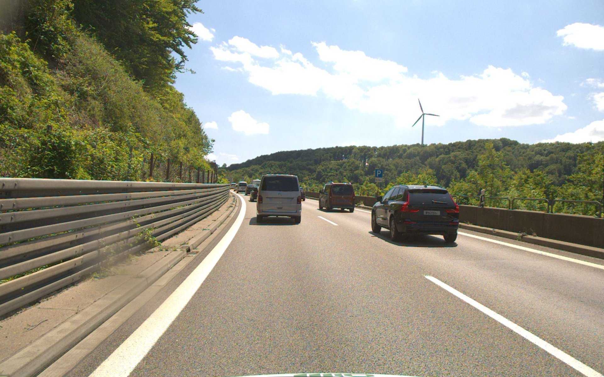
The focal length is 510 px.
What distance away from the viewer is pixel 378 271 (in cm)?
924

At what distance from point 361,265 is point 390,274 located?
0.94 metres

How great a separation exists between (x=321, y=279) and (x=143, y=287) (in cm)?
288

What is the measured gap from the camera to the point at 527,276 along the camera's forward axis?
9219mm

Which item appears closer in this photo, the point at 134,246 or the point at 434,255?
the point at 134,246

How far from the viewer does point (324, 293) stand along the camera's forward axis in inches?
287

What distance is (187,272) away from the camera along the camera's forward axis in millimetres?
8944

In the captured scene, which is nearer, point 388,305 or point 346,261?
point 388,305

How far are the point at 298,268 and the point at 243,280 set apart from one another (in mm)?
1526

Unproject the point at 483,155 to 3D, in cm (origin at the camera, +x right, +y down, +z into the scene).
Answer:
(1080, -179, 3118)

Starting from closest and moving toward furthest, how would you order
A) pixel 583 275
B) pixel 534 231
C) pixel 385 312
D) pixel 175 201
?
1. pixel 385 312
2. pixel 583 275
3. pixel 175 201
4. pixel 534 231

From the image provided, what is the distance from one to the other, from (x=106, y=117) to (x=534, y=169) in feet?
103

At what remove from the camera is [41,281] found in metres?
5.80

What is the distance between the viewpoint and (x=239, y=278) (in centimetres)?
852

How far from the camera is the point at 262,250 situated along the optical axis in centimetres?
1196

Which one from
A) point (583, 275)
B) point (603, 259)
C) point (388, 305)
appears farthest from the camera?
point (603, 259)

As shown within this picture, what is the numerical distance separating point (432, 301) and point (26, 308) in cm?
493

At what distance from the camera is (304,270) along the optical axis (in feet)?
30.7

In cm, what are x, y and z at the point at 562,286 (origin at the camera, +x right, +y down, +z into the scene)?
(418, 157, 830)

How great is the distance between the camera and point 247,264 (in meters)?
9.96

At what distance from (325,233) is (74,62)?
1379 centimetres

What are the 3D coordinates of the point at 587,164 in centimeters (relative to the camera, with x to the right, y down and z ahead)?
(1602, -114, 2903)
